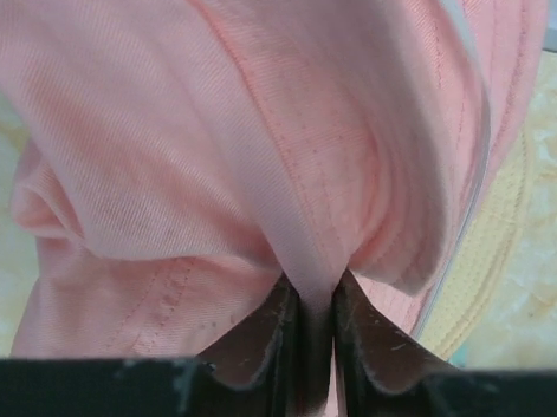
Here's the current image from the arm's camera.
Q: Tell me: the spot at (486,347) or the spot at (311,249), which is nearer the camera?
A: spot at (311,249)
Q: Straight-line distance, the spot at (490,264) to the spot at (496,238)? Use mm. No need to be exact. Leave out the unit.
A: 25
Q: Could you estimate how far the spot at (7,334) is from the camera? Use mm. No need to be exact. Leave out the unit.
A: 350
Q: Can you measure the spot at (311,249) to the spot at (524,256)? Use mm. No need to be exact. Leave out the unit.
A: 383
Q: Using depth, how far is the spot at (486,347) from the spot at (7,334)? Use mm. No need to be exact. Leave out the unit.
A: 403
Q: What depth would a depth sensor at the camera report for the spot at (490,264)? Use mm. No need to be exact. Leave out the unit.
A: 417
